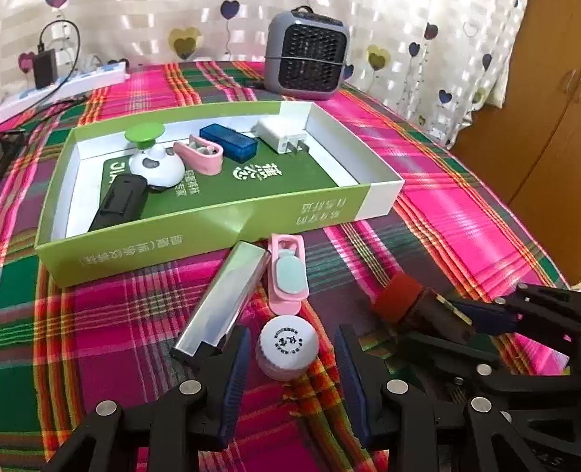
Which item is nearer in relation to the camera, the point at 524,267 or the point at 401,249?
the point at 401,249

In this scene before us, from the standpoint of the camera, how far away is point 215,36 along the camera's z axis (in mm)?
470

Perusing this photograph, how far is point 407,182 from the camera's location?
0.272 meters

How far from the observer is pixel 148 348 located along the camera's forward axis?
0.117 m

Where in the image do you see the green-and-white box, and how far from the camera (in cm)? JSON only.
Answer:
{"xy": [207, 240], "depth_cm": 15.3}

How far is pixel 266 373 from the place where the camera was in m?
0.119

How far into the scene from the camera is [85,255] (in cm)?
11.8

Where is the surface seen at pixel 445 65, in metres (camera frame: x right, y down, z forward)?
(0.490, -0.558, 0.699)

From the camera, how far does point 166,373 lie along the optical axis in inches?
4.36

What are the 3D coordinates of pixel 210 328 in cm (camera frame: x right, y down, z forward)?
(-3.7, 4.2, 12.3)

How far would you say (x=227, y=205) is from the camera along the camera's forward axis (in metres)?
0.142

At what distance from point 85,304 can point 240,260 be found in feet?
0.301

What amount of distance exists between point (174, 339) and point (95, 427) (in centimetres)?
7.4

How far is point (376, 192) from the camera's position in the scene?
0.191 m

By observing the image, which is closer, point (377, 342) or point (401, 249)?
point (377, 342)

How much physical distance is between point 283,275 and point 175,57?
1.829ft

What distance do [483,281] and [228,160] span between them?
23.4 centimetres

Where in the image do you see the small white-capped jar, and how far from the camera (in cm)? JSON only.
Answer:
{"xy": [288, 351], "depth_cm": 11.3}

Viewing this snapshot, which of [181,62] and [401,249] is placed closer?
[401,249]
